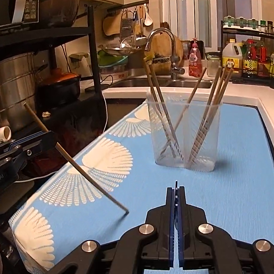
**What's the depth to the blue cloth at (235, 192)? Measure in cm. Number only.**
30.4

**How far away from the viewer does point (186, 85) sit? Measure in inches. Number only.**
46.3

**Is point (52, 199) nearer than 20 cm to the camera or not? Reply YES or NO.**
NO

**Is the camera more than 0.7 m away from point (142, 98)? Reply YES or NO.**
YES

